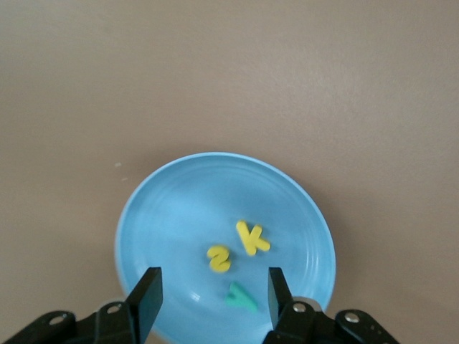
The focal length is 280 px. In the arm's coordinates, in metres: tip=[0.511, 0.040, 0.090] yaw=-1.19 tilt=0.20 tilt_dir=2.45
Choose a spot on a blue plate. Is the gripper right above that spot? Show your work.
Blue plate: at (185, 209)
Going straight down, the gripper lands at: (237, 225)
Gap right in the image ≈ -0.050 m
Gap up in the image ≈ 0.012 m
Image right, in the arm's axes = (cos(yaw), sin(yaw)) = (cos(-1.19), sin(-1.19)) = (0.372, -0.928)
Image up, in the arm's axes = (-sin(yaw), cos(yaw)) = (0.928, 0.372)
Move = gap right × image right + gap up × image up = -0.050 × (0.372, -0.928) + 0.012 × (0.928, 0.372) = (-0.007, 0.051) m
Goal = tip + move = (0.511, 0.040) + (-0.007, 0.051) = (0.504, 0.091) m
Length of the move = √((-0.007)² + 0.051²) = 0.051 m
Lined up (within 0.02 m)? 0.051 ≥ 0.02, so no
